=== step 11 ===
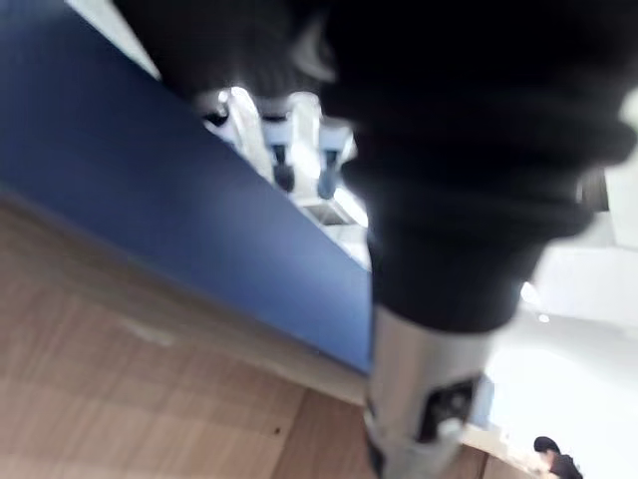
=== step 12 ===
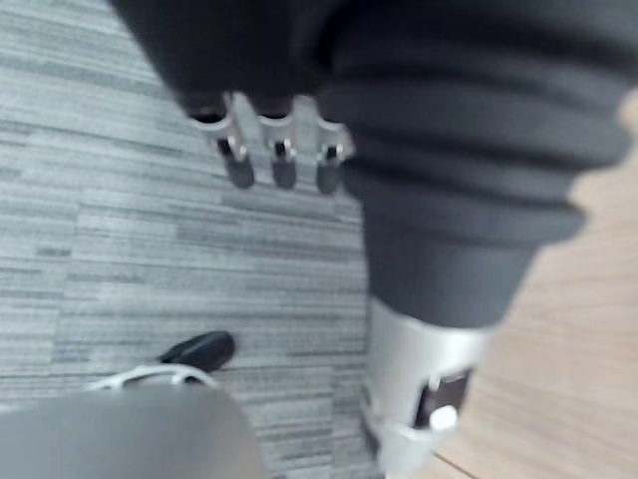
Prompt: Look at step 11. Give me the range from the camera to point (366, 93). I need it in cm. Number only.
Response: 5.2

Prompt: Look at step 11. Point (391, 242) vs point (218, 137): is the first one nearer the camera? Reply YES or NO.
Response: YES

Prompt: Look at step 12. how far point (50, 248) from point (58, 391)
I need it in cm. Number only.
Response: 22.2

